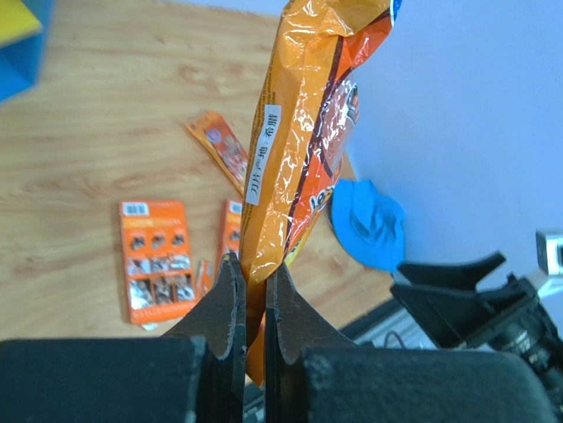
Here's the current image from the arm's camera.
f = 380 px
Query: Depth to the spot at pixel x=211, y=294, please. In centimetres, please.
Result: 10.0 cm
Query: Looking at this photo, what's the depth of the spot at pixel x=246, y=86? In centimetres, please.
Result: 78.1 cm
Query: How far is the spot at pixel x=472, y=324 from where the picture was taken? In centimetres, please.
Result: 38.0 cm
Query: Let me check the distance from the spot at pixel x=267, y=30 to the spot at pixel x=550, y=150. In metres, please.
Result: 0.616 m
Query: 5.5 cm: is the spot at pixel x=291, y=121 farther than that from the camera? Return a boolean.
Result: True
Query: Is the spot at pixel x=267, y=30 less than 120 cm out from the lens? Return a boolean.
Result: True
